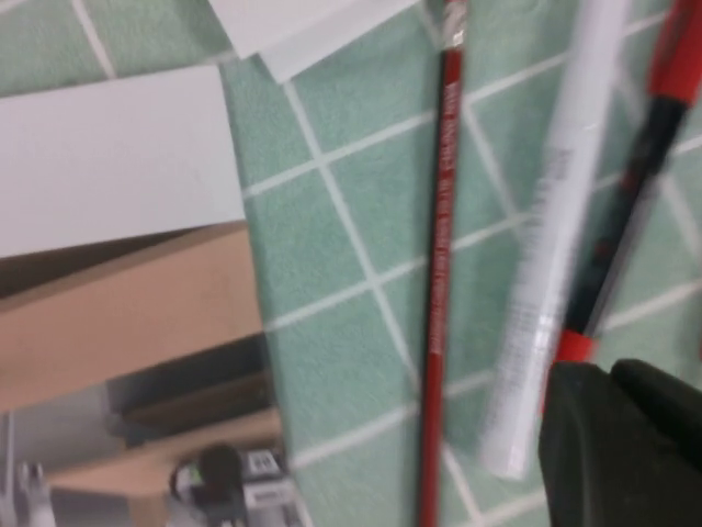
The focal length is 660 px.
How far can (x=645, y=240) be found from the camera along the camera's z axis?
197 mm

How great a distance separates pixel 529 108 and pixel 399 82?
3.9cm

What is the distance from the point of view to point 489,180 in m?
0.197

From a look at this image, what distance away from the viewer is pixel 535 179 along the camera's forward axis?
19.7 cm

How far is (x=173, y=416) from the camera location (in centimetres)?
19.2

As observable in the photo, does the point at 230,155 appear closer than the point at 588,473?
No

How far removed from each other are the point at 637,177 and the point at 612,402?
0.113m

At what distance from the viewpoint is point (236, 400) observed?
19.2cm

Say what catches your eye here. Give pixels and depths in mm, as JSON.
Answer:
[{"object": "pen", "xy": [438, 298], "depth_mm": 193}]

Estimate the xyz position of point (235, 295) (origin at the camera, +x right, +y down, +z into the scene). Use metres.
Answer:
(-0.032, 0.007, 0.193)

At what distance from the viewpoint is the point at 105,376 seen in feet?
0.632

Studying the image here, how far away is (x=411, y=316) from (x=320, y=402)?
0.037 metres

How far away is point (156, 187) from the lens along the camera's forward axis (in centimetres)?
19.4

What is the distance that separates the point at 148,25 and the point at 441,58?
0.087 metres

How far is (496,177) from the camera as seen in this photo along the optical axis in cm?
19.7

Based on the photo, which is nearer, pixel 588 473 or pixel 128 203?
pixel 588 473

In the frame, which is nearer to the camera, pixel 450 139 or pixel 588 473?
pixel 588 473

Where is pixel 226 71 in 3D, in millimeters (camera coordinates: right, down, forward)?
(-35, -59, 196)
